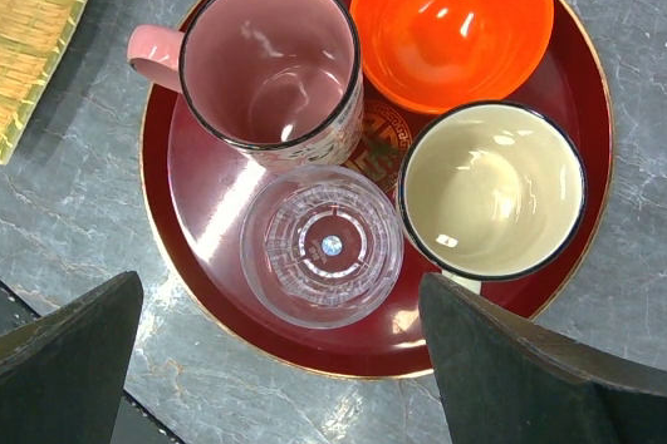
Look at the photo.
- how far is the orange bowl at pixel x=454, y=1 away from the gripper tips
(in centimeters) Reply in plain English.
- Straight-line range from the fingertips to the orange bowl at pixel x=454, y=1: 23.6 centimeters.
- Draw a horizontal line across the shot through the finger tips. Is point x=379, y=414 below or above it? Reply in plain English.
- In the shot, point x=379, y=414 is below the finger tips.
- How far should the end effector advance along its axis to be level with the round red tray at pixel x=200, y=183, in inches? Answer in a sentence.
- To be level with the round red tray at pixel x=200, y=183, the gripper must still advance 6.6 inches.
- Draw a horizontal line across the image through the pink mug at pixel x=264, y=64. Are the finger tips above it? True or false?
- False.
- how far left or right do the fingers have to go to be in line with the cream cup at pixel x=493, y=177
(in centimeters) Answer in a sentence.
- Seen from the wrist camera, the cream cup at pixel x=493, y=177 is offset from the fingertips by 13.4 centimeters to the right.
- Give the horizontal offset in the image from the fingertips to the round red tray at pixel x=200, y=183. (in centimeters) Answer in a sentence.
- The lateral shift required before the jaws line up with the round red tray at pixel x=200, y=183 is 5.8 centimeters to the left.
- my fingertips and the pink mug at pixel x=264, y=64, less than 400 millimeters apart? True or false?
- True
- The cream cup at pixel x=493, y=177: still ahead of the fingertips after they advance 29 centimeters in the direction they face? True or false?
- False
